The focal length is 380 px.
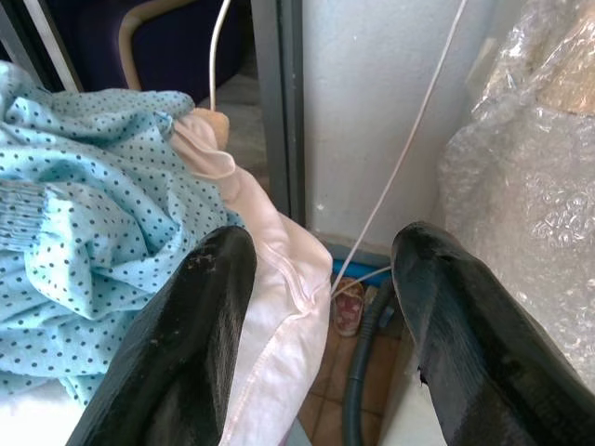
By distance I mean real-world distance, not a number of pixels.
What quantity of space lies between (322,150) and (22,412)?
2.388 ft

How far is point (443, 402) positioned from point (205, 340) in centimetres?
4.9

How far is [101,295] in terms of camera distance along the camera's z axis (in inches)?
6.74

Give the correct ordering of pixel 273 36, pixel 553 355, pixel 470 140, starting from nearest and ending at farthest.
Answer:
pixel 553 355
pixel 470 140
pixel 273 36

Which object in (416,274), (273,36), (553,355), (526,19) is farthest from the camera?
(273,36)

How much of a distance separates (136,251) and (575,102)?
20.8 centimetres

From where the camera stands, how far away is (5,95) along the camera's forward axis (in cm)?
20.6

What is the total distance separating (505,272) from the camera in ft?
0.742

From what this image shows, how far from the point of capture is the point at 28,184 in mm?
152

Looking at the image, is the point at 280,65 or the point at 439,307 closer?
the point at 439,307

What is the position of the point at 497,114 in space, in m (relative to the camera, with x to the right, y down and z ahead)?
(0.099, -0.055, 0.190)

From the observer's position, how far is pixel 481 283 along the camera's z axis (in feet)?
0.228

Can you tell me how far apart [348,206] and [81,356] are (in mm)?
778

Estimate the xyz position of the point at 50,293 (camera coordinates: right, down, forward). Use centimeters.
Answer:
(-10.3, 2.9, 15.3)

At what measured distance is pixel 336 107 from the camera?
0.765 meters

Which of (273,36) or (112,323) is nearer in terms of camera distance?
(112,323)

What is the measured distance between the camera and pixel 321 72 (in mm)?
724

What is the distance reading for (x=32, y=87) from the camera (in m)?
0.235

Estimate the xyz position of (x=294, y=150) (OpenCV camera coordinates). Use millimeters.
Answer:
(-15, -156, 809)

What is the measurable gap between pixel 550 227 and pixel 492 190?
1.36 inches

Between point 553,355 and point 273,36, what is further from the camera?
point 273,36

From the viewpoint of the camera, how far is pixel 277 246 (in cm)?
27.1

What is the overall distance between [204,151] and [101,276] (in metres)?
0.135
